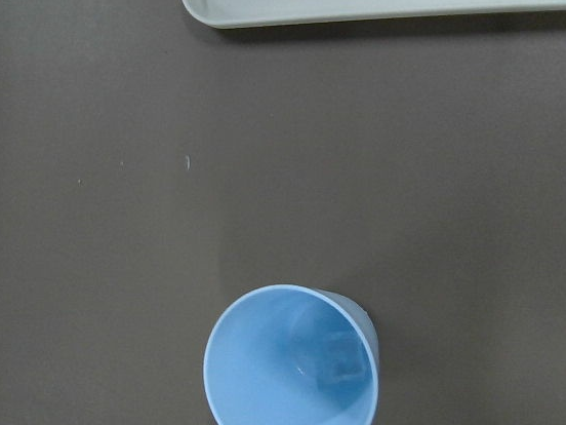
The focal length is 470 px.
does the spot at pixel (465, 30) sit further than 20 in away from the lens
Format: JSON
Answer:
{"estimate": false}
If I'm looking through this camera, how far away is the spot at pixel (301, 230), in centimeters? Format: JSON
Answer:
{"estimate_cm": 27.9}
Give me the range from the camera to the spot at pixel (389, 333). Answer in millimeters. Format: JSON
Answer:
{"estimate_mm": 259}
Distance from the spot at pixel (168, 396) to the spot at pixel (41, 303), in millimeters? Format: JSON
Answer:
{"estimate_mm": 115}
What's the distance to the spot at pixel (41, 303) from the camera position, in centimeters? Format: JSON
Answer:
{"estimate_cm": 33.2}
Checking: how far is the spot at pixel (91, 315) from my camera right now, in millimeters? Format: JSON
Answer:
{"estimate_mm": 319}
